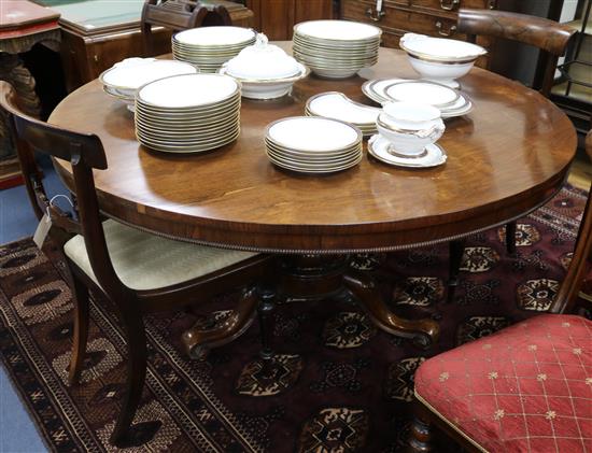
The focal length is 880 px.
Among the chair seat cushion at <152, 258> and the dinner plate at <189, 111>, which one is larger lengthwise? Answer in a sentence.
Answer:
Taking the chair seat cushion at <152, 258> and the dinner plate at <189, 111> at their real sizes, the bigger is the chair seat cushion.
Need the saucer's length. Roughly is fine. Answer in a sentence.
Answer:
From one end to the other, the saucer is roughly 0.2 m.
At what distance from the camera does the chair seat cushion at <152, 258> appear? Roughly is fine. Answer in a sentence.
Answer:
Looking through the camera, the chair seat cushion at <152, 258> is about 2.3 m away.
Quick question, how long is the oval wooden table? Roughly is fine. Answer in a sentence.
Answer:
In the real world, the longest dimension of the oval wooden table is about 1.1 m.
